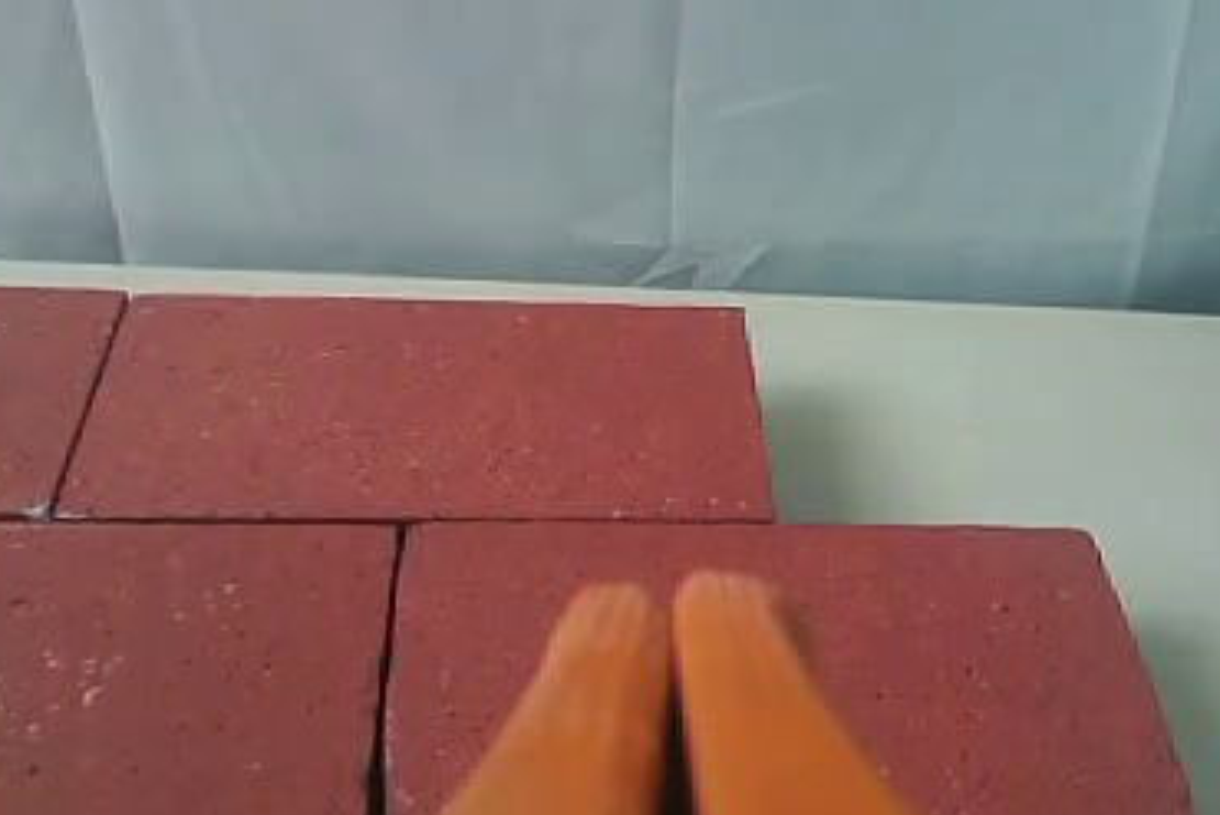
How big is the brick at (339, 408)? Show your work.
True span ≈ 23.5 cm
Edges: (98, 406), (757, 414)
Span in the image = √((757 - 98)² + (414 - 406)²) = 659 px
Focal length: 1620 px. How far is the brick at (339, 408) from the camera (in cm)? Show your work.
Depth = focal length × true span / span in the image = 1620 × 23.5 / 659 = 57.8 cm
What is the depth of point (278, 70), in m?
0.69
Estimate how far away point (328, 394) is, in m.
0.59
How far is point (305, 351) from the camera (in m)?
0.61
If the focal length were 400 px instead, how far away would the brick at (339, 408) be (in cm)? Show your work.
Depth = focal length × true span / span in the image = 400 × 23.5 / 659 = 14.3 cm
